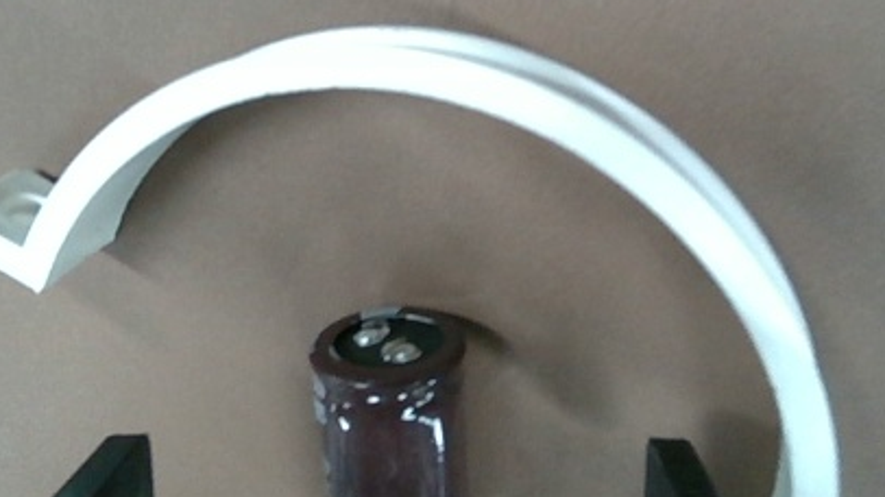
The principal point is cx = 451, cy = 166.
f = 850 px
How would the fingertips need to move, in cm along the camera axes x right, y down, z forward, to reach the dark brown capacitor? Give x, y, z.
[0.0, -0.3, -0.6]
Where would the white curved bracket be in the camera's coordinate system (x right, y down, z forward)? Give x, y, z in cm.
[0.3, -1.3, 13.2]
